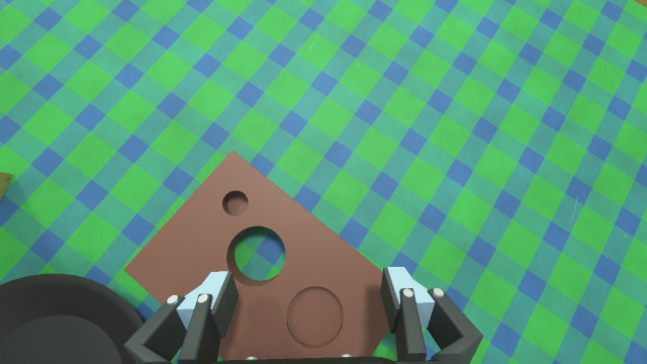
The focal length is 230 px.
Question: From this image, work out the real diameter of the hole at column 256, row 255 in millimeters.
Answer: 42

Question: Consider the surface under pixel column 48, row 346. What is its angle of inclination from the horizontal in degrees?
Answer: 0

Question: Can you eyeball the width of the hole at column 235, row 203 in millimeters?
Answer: 19

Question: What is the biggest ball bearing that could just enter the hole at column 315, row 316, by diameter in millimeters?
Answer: 40

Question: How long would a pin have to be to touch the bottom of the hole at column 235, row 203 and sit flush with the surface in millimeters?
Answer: 11

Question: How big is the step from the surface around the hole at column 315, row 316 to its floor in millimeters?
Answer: 5

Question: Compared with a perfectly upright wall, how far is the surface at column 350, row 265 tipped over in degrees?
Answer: 90

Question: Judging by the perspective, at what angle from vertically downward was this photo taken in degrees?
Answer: 10

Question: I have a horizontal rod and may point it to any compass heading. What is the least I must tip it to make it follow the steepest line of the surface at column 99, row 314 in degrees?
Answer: 21

